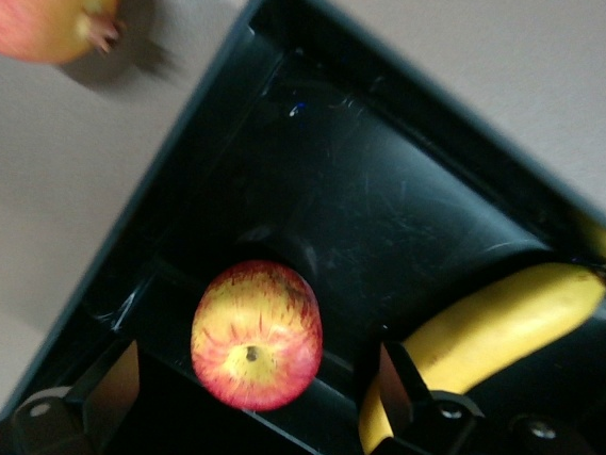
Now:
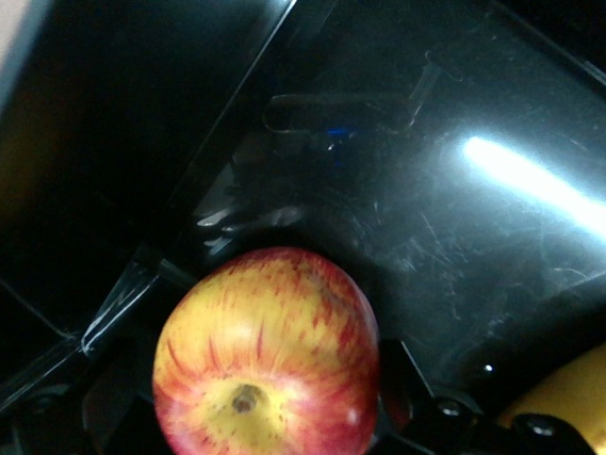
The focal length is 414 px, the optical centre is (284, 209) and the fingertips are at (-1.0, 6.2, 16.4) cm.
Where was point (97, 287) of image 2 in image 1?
[123, 285]
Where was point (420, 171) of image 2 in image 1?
[336, 207]
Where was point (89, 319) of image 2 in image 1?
[115, 306]
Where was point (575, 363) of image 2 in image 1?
[431, 320]
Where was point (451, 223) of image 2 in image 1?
[356, 238]
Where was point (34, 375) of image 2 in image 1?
[79, 354]
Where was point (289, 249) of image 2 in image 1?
[262, 263]
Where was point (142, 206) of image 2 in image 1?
[156, 232]
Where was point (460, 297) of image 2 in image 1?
[364, 284]
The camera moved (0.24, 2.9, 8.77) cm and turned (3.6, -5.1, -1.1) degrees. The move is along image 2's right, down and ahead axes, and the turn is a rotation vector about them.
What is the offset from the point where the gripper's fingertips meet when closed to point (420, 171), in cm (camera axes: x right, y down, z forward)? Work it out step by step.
Match in image 1: (336, 207)
Lens distortion: small
Without the rotation = (336, 207) rotated by (-3.6, 5.1, 1.1) degrees = (374, 235)
Shift in y = 235 − 171 = 64 px
Pixels from centre = 235 − 209 = 26 px
Depth = (focal length × move down − pixels from centre × move ahead) / shift = (414 × 2.9 − 26 × 8.77) / 64 = (1200.6 − 228.02) / 64 = 972.58 / 64 = 15.2 cm
Right of the camera = (x − centre x) × depth / focal length = (420 − 284) × 15.2 / 414 = 5.0 cm
Down from the camera = (y − centre y) × depth / focal length = (171 − 209) × 15.2 / 414 = -1.4 cm
From the fingertips = (right, down, depth) − fingertips = (5.0, -1.4, 15.2) − (-1.0, 6.2, 16.4) = (6.0, -7.6, -1.2) cm
Would closing now pinch that exact spot? no
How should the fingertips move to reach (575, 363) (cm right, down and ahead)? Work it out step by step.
Match in image 1: (431, 320)
Lens distortion: small
Without the rotation = (431, 320) rotated by (-3.6, 5.1, 1.1) degrees = (475, 356)
Shift in x = 475 − 575 = -100 px
Pixels from centre = 475 − 284 = 191 px
Depth = (focal length × move right − pixels from centre × move ahead) / shift = (414 × 0.24 − 191 × 8.77) / (-100) = (99.36 − 1675.07) / (-100) = -1575.71 / (-100) = 15.8 cm
Right of the camera ≈ 11.2 cm
Down from the camera ≈ 6.0 cm
From the fingertips = (right, down, depth) − fingertips = (11.2, 6.0, 15.8) − (-1.0, 6.2, 16.4) = (12.2, -0.2, -0.6) cm
Would closing now pinch that exact spot? no
